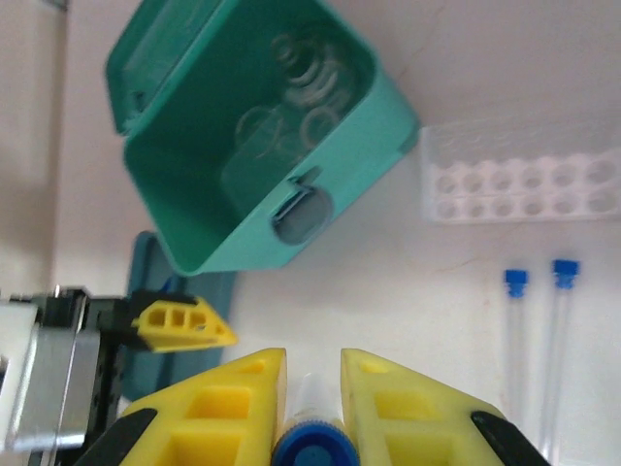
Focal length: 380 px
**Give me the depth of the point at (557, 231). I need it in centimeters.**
Roughly 27.9 cm.

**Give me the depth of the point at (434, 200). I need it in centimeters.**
Roughly 32.6 cm.

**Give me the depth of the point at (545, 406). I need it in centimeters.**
Roughly 27.6 cm.

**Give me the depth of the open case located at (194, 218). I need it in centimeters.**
Roughly 36.5 cm.

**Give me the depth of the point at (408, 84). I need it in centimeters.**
Roughly 34.3 cm.

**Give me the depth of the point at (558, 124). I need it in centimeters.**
Roughly 28.2 cm.

